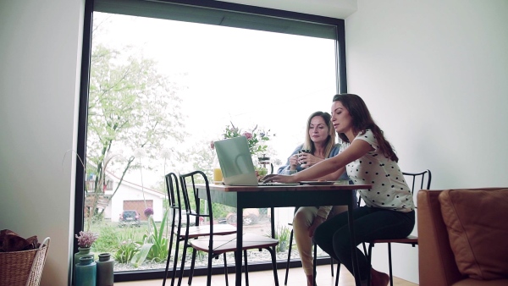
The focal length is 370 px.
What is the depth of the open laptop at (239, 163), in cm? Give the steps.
Edge pixels: (229, 138), (243, 185)
Real span ~ 22.9 cm
Apparent span = sqrt((243 - 229)**2 + (185 - 138)**2) = 49 px
Distance from the camera = focal length * real span / apparent span = 370 * 22.9 / 49 = 172.9 cm
